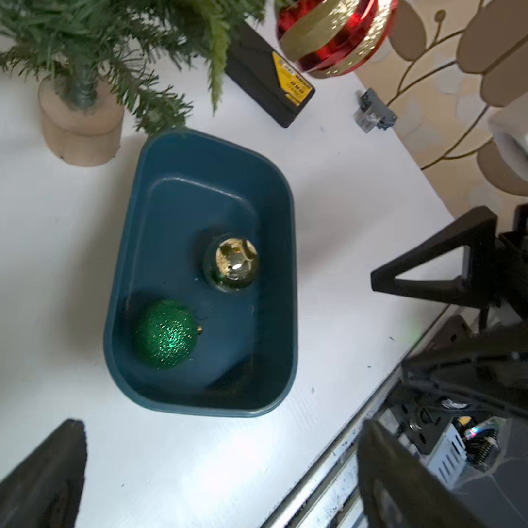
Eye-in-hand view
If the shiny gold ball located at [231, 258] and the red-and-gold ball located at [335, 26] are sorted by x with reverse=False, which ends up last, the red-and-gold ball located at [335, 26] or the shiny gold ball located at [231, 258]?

the red-and-gold ball

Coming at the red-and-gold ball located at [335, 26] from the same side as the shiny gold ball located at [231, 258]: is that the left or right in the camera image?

left

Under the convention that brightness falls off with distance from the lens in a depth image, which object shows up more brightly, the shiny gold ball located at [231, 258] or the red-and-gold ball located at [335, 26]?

the red-and-gold ball

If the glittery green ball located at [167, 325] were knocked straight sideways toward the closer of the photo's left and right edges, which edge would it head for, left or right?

left

